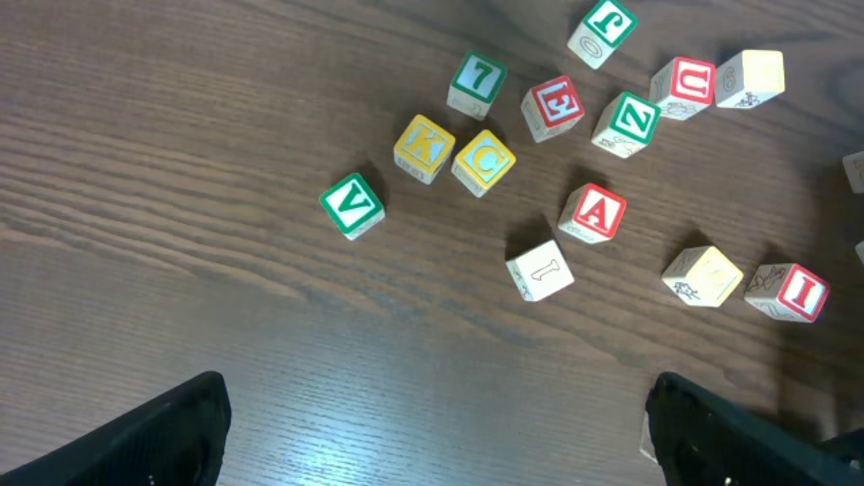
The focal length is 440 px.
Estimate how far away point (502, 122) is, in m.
0.318
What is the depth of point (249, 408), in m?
0.286
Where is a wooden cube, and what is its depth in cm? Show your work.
Pixel: (704, 277)
Opposite edges: (681, 299), (723, 255)
Size in the image = √((723 - 681)² + (299 - 255)²) = 61 px
Actual size ≈ 4.0 cm
Depth = focal length × actual size / size in the image = 440 × 4.0 / 61 = 28.9 cm
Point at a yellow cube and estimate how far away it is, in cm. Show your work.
Pixel: (483, 161)
Opposite edges: (462, 183), (502, 143)
Size in the image = √((502 - 462)² + (183 - 143)²) = 57 px
Actual size ≈ 3.7 cm
Depth = focal length × actual size / size in the image = 440 × 3.7 / 57 = 28.6 cm
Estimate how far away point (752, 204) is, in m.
0.325
